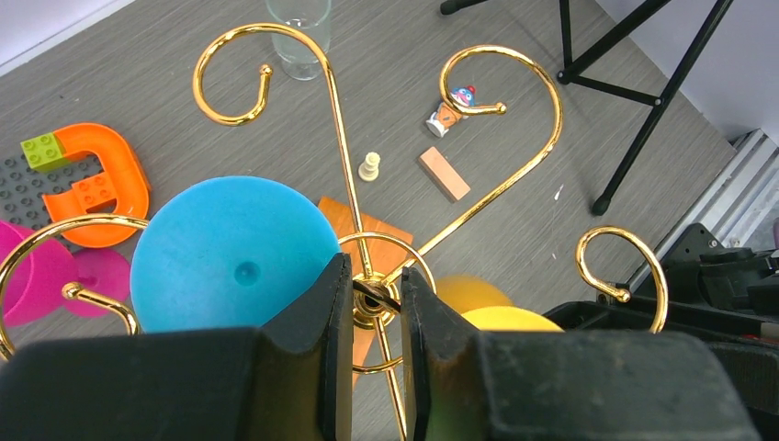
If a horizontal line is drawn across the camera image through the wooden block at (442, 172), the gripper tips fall below it.
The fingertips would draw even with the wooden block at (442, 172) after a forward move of 295 mm.
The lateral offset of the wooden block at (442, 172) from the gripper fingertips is 72 mm right.
